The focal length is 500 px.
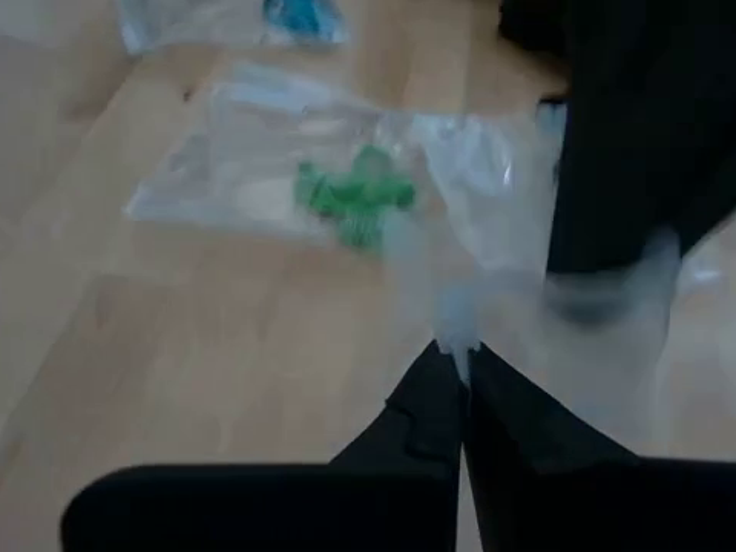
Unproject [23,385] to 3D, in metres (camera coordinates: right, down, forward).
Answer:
(-0.141, 0.045, 0.214)

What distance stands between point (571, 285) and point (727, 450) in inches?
9.03

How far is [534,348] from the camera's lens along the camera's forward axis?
26.2 centimetres

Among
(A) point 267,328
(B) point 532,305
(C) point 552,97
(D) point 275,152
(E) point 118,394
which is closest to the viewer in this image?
(E) point 118,394

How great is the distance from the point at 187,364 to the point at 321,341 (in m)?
0.061

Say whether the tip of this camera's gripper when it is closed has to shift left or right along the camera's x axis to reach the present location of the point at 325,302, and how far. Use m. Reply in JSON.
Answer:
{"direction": "left", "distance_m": 0.040}

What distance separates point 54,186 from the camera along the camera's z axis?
0.268 m

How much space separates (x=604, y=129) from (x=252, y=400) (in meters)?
0.183

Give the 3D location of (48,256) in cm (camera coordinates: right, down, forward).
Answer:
(-15.1, -0.9, 24.6)

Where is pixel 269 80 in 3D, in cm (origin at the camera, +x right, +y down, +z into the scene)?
(-6.5, -13.0, 33.6)

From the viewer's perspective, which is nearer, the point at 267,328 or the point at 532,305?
the point at 267,328

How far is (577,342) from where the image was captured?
269mm

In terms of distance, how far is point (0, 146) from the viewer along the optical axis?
0.902 ft

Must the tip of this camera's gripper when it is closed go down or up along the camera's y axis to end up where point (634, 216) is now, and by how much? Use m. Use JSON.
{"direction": "up", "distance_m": 0.030}

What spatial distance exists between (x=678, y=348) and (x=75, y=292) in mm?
321

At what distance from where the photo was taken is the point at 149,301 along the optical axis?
0.242m

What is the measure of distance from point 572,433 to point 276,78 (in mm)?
326

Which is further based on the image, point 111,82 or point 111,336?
point 111,82

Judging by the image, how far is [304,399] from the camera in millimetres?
229

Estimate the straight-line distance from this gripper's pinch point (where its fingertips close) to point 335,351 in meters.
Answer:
0.141

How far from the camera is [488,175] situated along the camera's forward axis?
31.9cm

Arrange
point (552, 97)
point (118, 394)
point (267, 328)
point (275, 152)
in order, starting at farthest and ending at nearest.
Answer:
point (552, 97) → point (275, 152) → point (267, 328) → point (118, 394)

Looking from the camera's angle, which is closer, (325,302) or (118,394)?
(118,394)

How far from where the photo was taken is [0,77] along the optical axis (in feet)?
0.987

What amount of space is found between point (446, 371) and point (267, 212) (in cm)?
20.9

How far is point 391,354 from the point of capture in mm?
247

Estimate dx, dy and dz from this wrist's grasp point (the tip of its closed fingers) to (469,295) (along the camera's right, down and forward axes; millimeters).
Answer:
(38, -8, 165)
